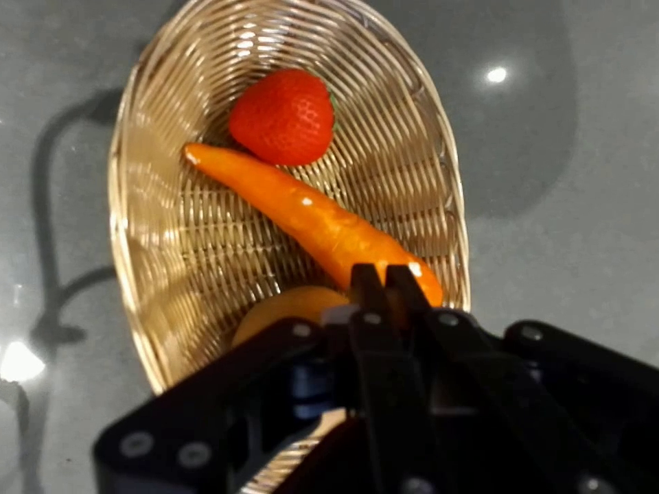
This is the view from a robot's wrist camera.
From the image, the width of the red strawberry at pixel column 283, row 117 is estimated at 47 millimetres.
In the comparison between the glossy gray counter at pixel column 574, row 261 and the carrot at pixel column 300, row 208, the closer to the camera is the carrot.
From where the picture was taken, the red strawberry at pixel column 283, row 117 is about 218 millimetres away.
Measured in 3D, the distance from the red strawberry at pixel column 283, row 117 to the glossy gray counter at pixel column 574, row 261 is 256 millimetres.
